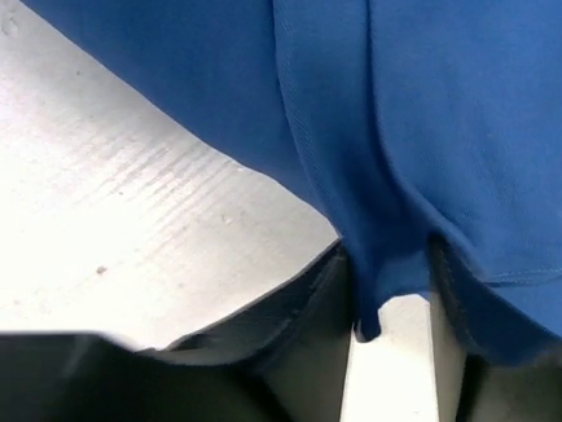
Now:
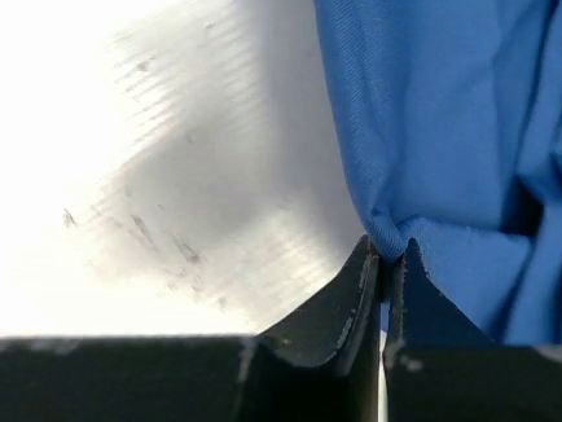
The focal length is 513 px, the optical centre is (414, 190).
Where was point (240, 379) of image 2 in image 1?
on the gripper
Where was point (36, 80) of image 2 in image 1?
out of view
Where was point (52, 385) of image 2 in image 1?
on the gripper
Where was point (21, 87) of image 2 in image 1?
out of view
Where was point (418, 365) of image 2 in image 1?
on the gripper
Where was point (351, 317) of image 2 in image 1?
on the gripper
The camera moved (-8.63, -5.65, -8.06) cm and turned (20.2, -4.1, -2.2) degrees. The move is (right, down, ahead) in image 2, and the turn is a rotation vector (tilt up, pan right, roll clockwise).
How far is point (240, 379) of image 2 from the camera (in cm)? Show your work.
Same point in image 1: it moves with the camera, so can't triangulate
Depth ≈ 3.2 cm
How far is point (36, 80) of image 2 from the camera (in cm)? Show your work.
Same point in image 1: out of view, so can't triangulate
Depth ≈ 17.6 cm
